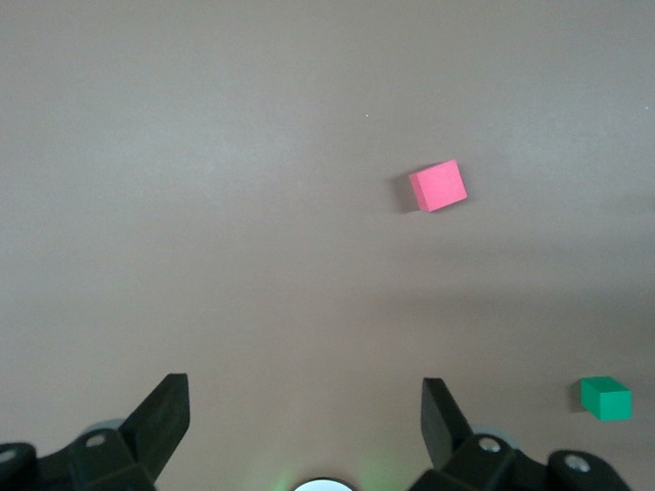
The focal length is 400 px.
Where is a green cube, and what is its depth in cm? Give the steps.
Location: (606, 398)
Endpoints: (605, 376), (605, 420)
Apparent size = 420 - 376 = 44 px
Physical size: about 7.2 cm
Depth = focal length * physical size / apparent size = 400 * 7.2 / 44 = 65.5 cm
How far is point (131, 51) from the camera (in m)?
0.610
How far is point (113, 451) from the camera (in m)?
0.100
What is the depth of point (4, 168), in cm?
63.9
